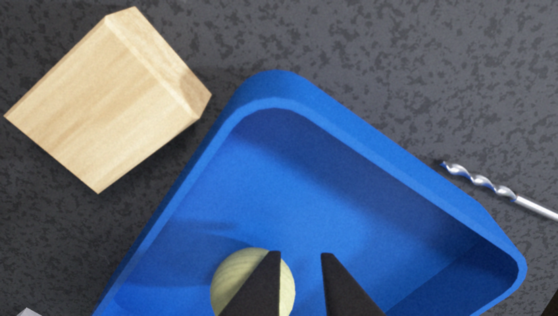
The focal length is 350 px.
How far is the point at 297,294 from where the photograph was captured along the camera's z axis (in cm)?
19.6

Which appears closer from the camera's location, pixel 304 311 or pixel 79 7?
pixel 79 7

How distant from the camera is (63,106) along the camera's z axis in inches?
4.59

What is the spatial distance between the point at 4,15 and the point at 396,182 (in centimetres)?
16.8

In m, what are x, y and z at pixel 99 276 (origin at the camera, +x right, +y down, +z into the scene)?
(-0.100, 0.066, 0.194)

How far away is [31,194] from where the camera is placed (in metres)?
0.167

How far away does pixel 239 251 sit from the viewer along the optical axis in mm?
164

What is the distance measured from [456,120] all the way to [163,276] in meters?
0.165

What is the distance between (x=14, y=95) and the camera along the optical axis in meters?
0.142

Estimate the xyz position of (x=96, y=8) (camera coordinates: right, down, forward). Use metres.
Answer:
(-0.066, -0.054, 0.126)

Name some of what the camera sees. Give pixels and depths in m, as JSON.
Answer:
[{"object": "tray", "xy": [313, 214], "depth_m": 0.168}, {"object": "ball", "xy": [238, 274], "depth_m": 0.151}, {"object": "block", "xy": [111, 100], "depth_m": 0.115}]

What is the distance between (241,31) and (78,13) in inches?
2.33

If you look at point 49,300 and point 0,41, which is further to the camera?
point 49,300

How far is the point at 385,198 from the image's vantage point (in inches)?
6.40

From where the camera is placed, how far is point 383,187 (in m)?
0.160

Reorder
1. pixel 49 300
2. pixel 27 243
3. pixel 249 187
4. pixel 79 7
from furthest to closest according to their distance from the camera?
pixel 49 300 > pixel 27 243 > pixel 249 187 > pixel 79 7

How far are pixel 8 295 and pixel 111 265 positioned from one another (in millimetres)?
70

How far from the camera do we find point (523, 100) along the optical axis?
14.2cm
